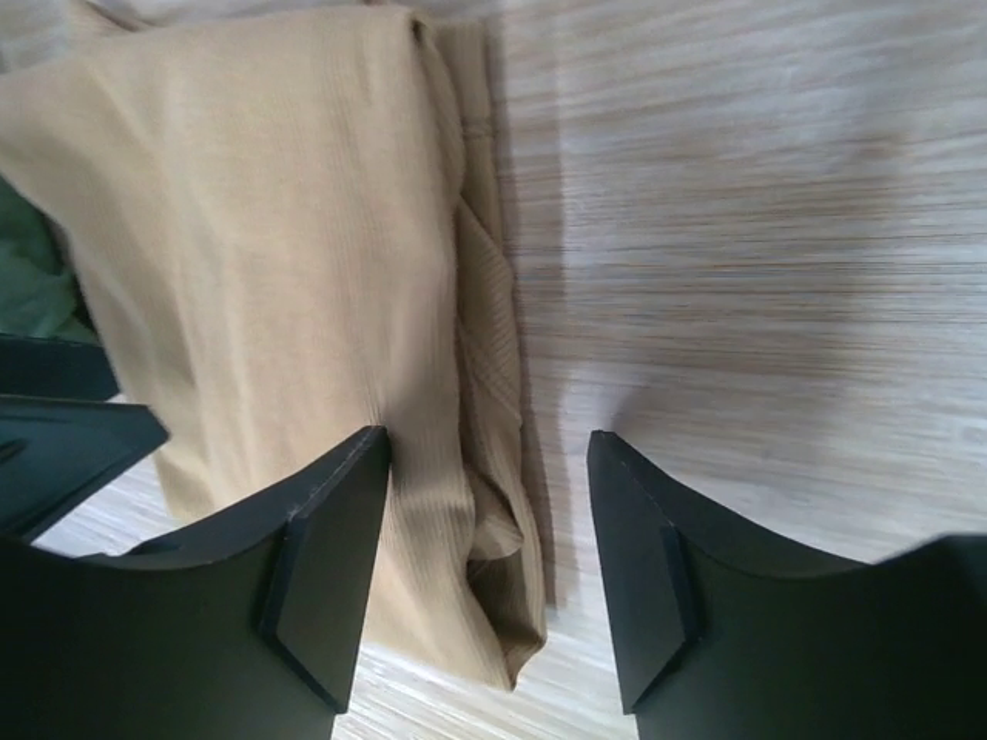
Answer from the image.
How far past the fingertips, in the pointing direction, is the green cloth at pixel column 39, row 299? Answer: 9.9 centimeters.
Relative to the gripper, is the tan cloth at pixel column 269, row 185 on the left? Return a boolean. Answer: True
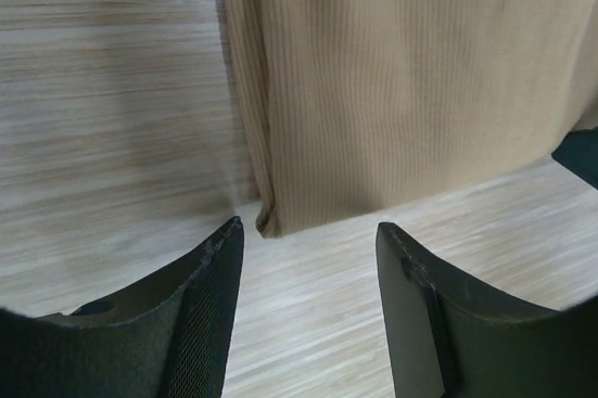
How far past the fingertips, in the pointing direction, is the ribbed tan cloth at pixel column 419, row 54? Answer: 2.9 centimeters.
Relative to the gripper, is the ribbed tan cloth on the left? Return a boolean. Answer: False
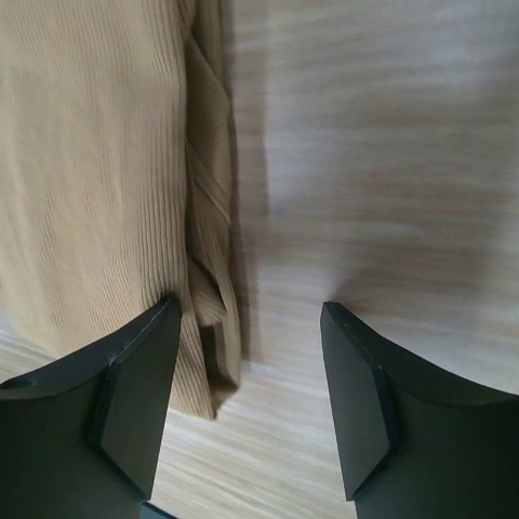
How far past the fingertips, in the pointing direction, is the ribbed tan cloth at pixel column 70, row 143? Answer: 3.9 centimeters.
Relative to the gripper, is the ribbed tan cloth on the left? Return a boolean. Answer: True
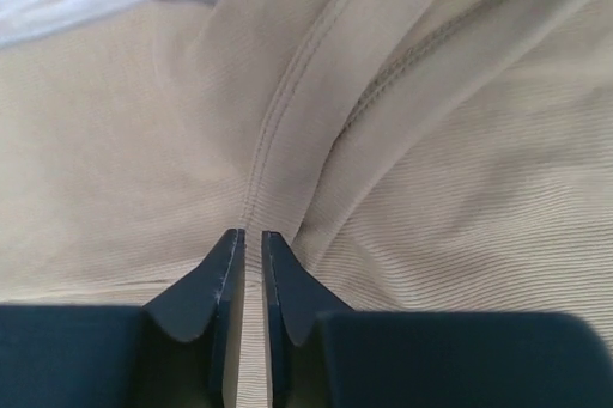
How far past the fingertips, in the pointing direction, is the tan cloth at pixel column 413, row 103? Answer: 3.0 centimeters.
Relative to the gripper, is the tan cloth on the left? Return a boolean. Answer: False
